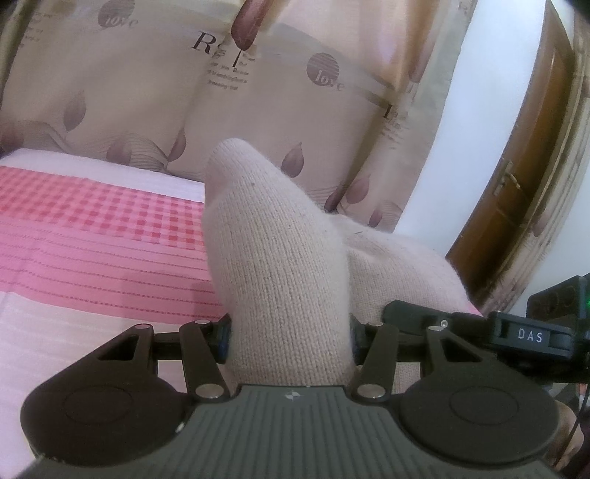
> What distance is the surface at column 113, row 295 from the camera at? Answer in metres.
Close to 0.220 m.
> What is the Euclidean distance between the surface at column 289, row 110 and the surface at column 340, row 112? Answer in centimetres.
approx 12.4 cm
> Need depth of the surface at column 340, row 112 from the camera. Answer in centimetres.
It's about 57.0 cm away.
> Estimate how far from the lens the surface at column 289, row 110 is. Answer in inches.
Estimated at 21.0 in.
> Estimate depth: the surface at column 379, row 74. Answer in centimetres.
53.2 cm from the camera.
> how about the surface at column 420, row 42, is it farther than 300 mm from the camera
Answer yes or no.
yes
